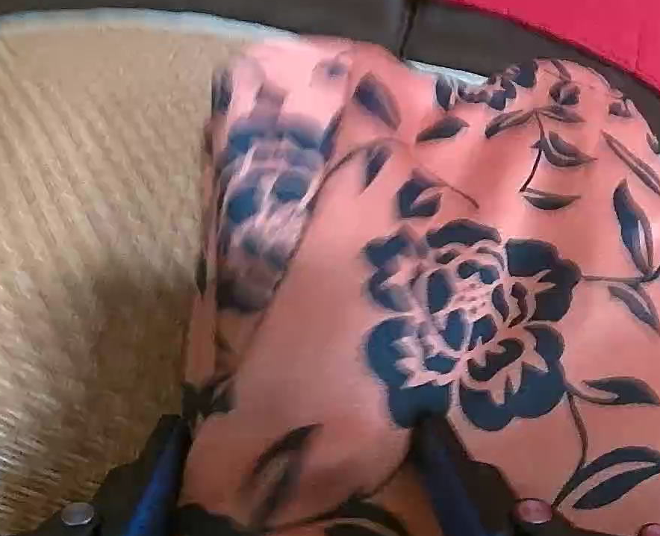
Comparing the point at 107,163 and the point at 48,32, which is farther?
the point at 48,32

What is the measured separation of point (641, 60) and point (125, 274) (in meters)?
0.567

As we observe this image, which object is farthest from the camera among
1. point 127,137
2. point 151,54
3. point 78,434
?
point 151,54

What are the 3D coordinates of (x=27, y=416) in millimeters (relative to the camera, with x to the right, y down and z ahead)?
(-135, 65, 167)

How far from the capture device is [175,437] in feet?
0.331

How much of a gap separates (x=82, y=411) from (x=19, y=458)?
1.50 inches

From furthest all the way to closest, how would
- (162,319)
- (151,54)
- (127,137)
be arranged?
(151,54), (127,137), (162,319)

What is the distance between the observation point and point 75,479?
161 millimetres

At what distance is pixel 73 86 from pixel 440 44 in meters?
0.343

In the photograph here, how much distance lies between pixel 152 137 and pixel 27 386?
0.181 meters

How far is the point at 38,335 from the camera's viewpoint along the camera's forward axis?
18.9 centimetres

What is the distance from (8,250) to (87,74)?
19.0cm

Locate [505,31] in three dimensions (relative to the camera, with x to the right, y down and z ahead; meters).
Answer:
(0.183, -0.245, 0.407)

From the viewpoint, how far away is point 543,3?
39.0cm

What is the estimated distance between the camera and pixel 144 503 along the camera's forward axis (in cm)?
7.7

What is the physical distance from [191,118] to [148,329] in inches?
6.66

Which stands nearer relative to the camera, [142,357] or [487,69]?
[142,357]

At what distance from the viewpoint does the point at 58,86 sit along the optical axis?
0.301 m

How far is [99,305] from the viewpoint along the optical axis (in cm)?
20.8

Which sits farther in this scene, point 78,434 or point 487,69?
point 487,69

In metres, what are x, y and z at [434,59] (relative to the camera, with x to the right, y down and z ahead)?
(0.109, -0.213, 0.429)

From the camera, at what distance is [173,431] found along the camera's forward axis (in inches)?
4.03

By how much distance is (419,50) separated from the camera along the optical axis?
425mm
